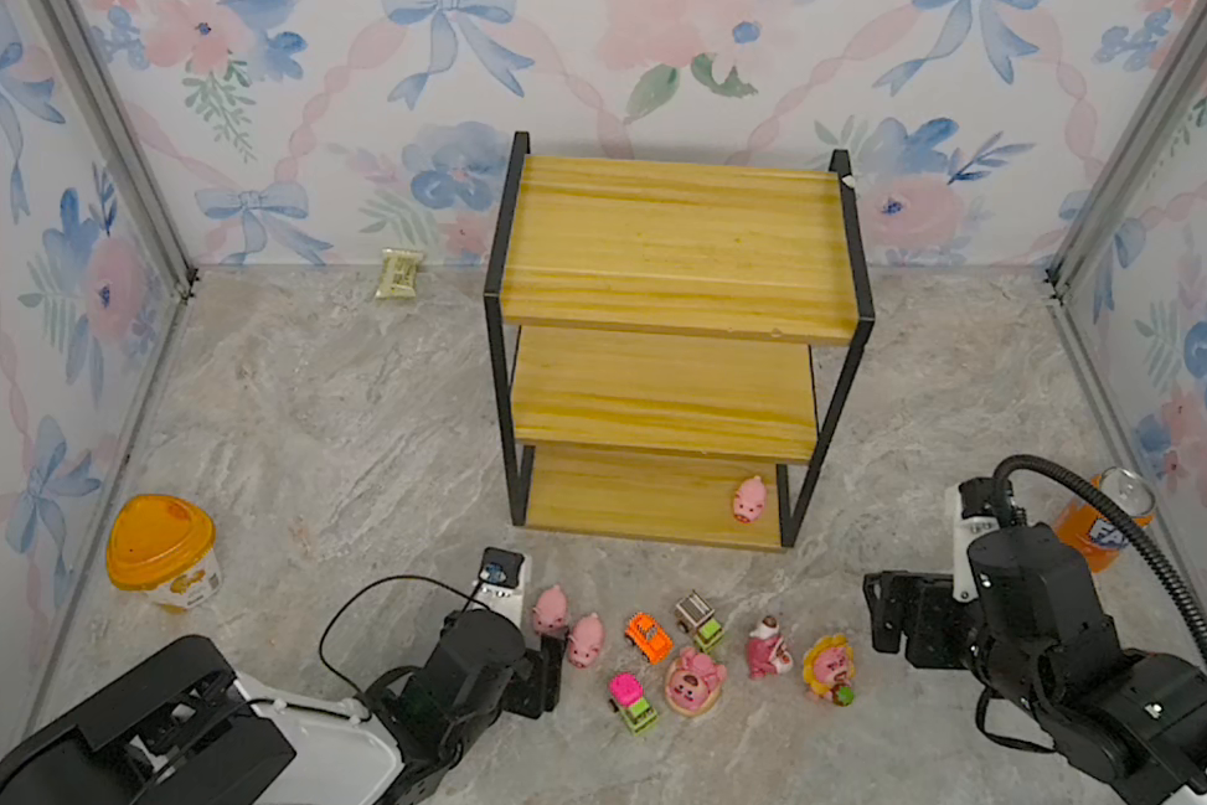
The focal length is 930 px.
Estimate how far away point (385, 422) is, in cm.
108.1
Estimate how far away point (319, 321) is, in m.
1.176
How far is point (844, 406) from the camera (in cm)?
76.9
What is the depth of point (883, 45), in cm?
101.1
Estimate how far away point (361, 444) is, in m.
1.061
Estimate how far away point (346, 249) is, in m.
1.231
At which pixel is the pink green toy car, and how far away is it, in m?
(627, 687), 0.855 m
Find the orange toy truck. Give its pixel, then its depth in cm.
(653, 640), 89.1 cm
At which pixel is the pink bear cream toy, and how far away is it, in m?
(767, 649), 0.860 m
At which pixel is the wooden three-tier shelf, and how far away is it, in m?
(675, 352), 0.918 m
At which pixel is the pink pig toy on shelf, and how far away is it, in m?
(749, 505), 0.971 m
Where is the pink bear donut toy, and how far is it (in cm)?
(692, 687), 84.7 cm
